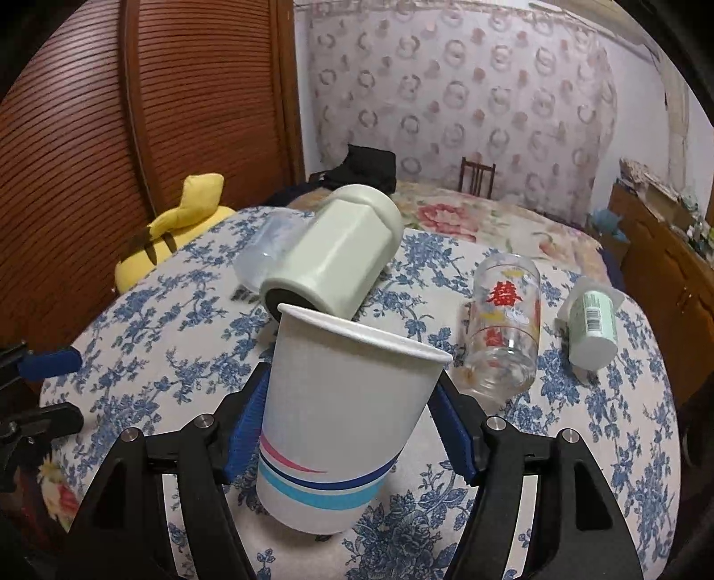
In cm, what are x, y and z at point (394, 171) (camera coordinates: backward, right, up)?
(-112.2, 20.0, 55.2)

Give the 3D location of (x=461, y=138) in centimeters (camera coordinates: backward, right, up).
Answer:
(-156.1, 77.3, 109.7)

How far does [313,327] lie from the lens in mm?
82

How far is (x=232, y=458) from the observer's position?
0.07 meters

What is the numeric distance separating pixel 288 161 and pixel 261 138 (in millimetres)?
229

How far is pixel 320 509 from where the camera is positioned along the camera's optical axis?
84mm

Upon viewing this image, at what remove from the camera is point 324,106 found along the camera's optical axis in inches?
69.89

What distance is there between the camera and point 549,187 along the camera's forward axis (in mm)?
1445

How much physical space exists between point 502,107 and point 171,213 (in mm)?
1939

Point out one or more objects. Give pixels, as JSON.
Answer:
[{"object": "floral bedspread", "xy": [603, 446]}]

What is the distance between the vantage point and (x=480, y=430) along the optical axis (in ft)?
0.23

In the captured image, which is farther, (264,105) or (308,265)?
(264,105)

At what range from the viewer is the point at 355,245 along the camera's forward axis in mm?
208

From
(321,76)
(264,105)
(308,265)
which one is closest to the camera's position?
(308,265)

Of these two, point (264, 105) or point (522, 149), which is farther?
point (522, 149)

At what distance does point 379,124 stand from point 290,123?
88.3 cm

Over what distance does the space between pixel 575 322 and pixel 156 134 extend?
3.304ft

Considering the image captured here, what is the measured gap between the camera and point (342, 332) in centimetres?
7.8
